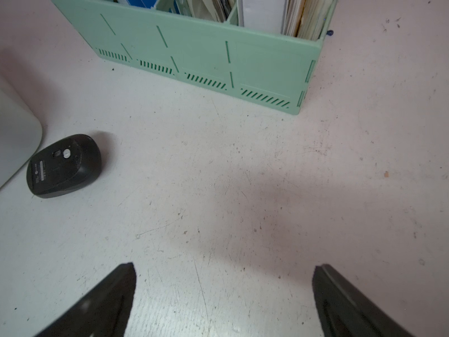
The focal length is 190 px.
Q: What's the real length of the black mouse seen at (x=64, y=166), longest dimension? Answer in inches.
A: 3.7 inches
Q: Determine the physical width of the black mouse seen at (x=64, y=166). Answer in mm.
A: 60 millimetres
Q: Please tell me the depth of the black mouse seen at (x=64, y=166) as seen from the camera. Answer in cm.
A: 21.9 centimetres
